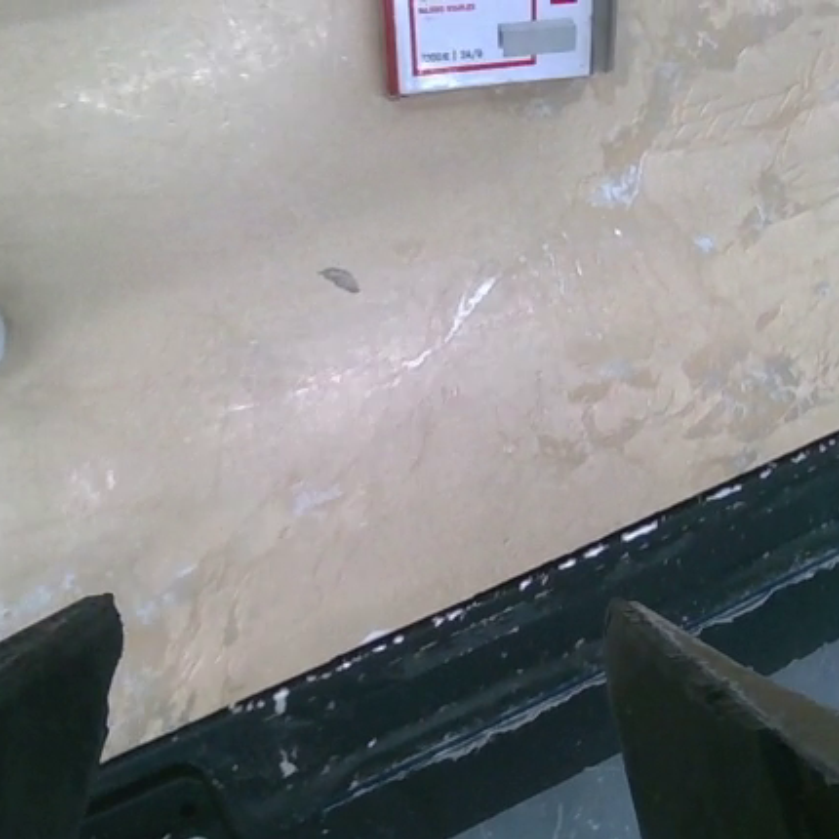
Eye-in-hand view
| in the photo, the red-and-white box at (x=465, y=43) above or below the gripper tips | above |
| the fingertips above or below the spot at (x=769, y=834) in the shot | above |
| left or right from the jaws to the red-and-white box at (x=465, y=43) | right |
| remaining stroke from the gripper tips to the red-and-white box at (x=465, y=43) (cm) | 19.1 |
